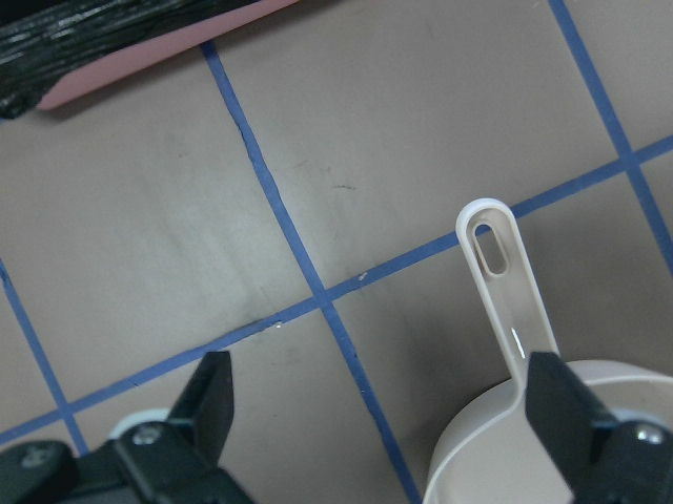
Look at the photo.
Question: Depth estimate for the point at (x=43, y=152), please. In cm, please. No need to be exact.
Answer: It's about 40 cm away.

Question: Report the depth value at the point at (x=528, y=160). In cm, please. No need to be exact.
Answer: It's 35 cm away.

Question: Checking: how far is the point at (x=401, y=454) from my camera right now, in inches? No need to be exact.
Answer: Somewhere near 14 in.

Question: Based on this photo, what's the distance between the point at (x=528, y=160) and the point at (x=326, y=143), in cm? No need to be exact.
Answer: I get 15 cm.

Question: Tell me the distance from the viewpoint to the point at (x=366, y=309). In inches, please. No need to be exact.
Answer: That's 14 in.

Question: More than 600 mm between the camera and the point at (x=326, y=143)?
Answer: No

